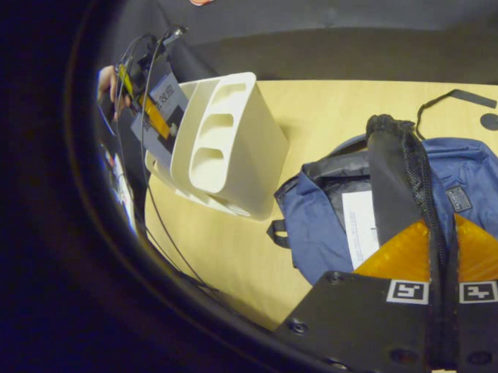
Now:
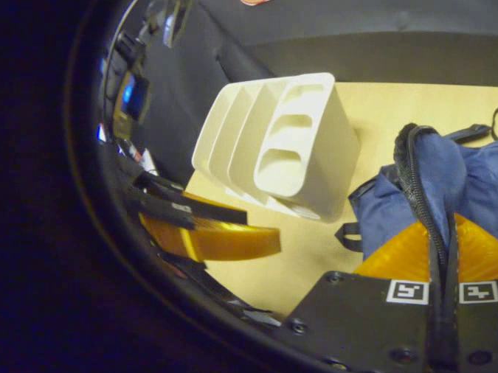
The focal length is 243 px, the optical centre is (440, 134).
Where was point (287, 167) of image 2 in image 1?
[214, 165]
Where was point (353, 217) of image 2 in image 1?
[280, 214]
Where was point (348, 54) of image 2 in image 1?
[279, 52]
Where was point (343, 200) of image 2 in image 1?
[271, 197]
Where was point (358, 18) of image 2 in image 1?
[290, 15]
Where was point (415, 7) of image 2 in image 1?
[342, 3]
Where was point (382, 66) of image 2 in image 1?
[312, 63]
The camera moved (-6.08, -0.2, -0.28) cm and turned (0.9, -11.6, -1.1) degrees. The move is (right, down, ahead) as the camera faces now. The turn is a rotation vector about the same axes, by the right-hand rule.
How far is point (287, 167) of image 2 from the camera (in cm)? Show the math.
In image 1: (214, 165)
Lens distortion: too large to triangulate
Estimated depth ≈ 32.7 cm
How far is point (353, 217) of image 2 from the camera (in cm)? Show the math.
In image 1: (280, 214)
Lens distortion: too large to triangulate
Estimated depth ≈ 39.6 cm
